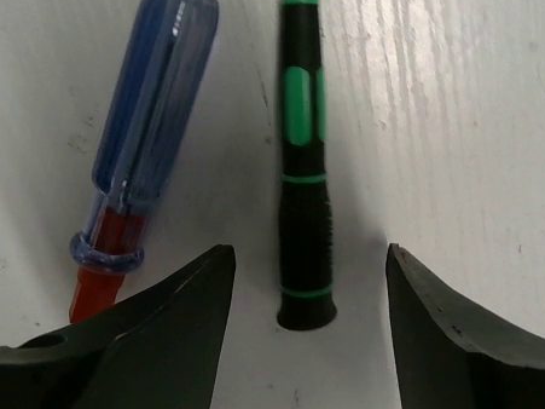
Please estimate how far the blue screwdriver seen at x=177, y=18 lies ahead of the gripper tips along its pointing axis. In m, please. 0.026 m from the fingertips.
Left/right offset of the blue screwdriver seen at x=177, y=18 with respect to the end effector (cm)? Roughly 3.1 cm to the left for the blue screwdriver seen at x=177, y=18.
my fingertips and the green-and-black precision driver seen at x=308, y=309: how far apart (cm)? The green-and-black precision driver seen at x=308, y=309 is 1.7 cm away.
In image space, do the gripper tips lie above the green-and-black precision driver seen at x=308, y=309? Yes.
